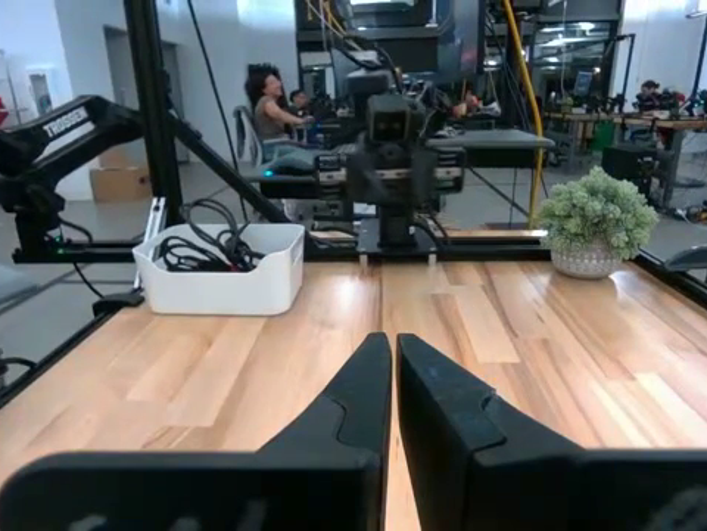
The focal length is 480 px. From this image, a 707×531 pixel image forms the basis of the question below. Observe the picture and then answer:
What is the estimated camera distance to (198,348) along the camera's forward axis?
50.2cm

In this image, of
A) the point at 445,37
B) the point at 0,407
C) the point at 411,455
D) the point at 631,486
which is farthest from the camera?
the point at 445,37

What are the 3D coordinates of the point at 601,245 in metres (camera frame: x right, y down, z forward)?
(0.334, -0.027, 0.631)

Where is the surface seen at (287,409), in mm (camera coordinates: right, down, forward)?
(-56, 123, 402)

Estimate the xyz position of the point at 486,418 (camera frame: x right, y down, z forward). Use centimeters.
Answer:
(1.9, 2.1, 6.5)

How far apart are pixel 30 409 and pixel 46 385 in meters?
0.039

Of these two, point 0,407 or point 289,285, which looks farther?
point 289,285

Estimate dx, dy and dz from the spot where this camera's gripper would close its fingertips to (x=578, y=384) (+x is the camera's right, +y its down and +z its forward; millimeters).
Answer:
(196, 90, 321)

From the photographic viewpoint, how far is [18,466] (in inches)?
13.35

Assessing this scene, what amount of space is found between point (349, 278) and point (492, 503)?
2.122 ft

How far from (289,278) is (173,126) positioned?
1.049 ft

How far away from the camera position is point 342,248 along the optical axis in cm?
76.9

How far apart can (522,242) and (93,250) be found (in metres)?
0.721

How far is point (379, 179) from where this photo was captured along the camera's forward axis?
1.800 feet

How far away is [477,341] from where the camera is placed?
0.510 m

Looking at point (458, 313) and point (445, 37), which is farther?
point (445, 37)

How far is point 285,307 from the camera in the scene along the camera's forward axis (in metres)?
0.588

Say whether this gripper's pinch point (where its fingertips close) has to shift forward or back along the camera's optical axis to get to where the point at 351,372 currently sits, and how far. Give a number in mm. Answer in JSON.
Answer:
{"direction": "back", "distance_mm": 30}

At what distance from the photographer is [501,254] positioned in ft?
2.476

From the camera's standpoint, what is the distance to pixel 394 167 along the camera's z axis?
21.97 inches

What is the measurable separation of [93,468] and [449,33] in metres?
1.425

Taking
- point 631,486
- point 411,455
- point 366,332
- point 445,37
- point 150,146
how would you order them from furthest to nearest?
point 445,37 > point 150,146 > point 366,332 > point 411,455 > point 631,486

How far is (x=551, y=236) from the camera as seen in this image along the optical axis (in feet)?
2.218

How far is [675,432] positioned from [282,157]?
1067 millimetres

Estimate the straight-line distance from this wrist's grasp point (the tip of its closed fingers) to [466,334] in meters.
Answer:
0.435

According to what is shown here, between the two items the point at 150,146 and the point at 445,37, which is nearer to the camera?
the point at 150,146

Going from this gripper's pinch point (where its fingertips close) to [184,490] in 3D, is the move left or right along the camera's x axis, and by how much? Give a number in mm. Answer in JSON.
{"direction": "left", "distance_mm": 22}
